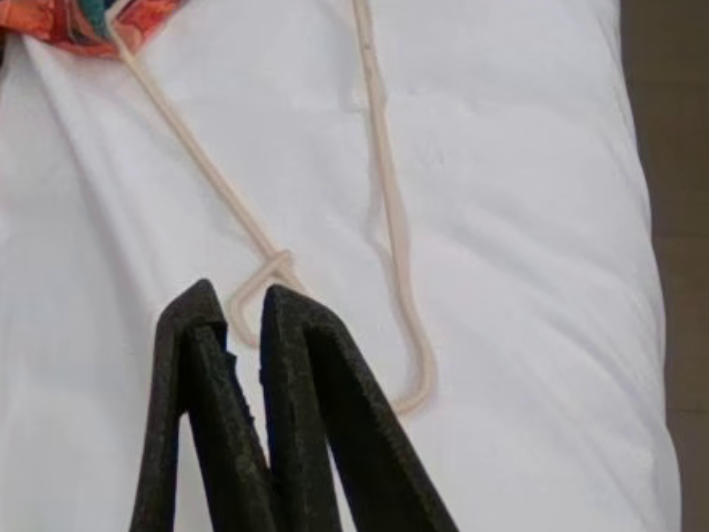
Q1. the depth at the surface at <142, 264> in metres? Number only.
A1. 0.356

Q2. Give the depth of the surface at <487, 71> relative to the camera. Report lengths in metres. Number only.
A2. 0.435

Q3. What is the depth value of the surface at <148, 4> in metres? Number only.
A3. 0.426

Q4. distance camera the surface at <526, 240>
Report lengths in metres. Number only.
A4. 0.397

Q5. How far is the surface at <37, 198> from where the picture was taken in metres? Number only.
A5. 0.373

